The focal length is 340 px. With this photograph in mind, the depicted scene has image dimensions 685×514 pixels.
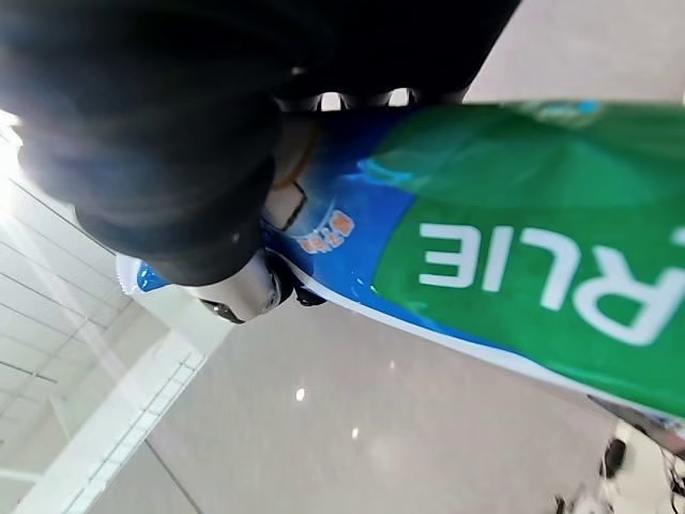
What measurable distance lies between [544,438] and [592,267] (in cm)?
106.1

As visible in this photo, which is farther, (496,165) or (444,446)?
(444,446)

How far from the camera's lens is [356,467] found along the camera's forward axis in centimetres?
104.6

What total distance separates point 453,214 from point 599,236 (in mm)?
45

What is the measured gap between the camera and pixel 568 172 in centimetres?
11.4

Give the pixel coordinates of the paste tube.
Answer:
[535, 269]

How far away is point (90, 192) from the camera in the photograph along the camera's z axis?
6.7 cm

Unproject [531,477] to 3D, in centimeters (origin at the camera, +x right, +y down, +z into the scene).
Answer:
(54.5, 54.1, 89.2)

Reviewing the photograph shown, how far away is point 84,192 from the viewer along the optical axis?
6.7 cm

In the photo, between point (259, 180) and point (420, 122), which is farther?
point (420, 122)

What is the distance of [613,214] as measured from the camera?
4.07 inches

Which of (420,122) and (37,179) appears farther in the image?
(420,122)

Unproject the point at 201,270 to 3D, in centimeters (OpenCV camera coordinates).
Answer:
(-3.6, -0.1, 9.7)

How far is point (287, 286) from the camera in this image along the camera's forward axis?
0.638 ft

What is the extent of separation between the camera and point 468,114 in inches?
4.83

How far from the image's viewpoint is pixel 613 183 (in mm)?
105

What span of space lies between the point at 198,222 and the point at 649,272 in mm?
126
